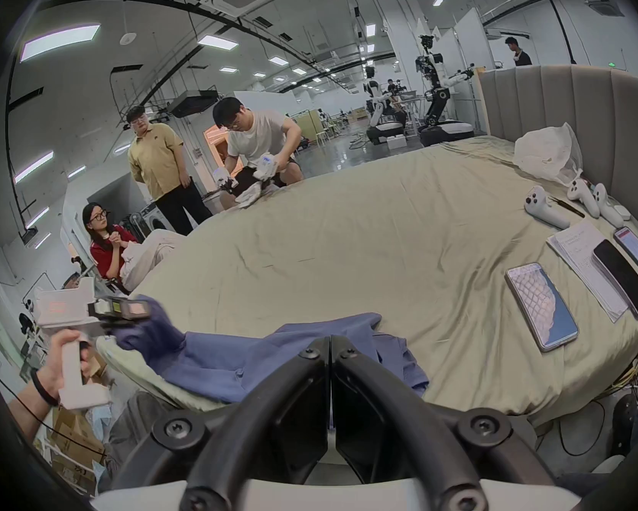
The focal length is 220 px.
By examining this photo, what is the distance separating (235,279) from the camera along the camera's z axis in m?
0.570

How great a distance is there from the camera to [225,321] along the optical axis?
44.0cm

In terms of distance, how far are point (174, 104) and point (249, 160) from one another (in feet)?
20.597

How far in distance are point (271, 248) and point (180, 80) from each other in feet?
26.025

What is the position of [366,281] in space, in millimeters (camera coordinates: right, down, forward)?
(86, 48, 387)

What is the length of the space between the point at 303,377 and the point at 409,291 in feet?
0.984

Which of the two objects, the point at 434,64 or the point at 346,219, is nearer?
the point at 346,219

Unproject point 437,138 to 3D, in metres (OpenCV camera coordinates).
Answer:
(1.359, -1.348, 2.029)

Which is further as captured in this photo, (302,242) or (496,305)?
(302,242)

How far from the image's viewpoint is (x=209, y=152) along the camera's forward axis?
6.305 m

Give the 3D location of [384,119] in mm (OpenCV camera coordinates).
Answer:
(1257, -2656, 3563)

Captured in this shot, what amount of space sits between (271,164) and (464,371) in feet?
4.031

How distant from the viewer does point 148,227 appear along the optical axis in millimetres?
2534

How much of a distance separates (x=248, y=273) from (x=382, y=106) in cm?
414.6

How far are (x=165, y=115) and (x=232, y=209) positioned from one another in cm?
714.4

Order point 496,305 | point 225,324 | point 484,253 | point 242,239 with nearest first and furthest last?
1. point 496,305
2. point 484,253
3. point 225,324
4. point 242,239

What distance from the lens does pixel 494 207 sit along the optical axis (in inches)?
15.36

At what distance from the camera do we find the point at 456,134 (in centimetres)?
189.4

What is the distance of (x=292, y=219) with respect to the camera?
2.477 ft

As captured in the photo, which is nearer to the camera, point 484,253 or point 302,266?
point 484,253

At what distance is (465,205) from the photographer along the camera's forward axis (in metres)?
0.442

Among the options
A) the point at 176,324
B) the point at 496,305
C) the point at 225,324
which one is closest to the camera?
the point at 496,305

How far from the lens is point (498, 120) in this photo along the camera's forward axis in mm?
653
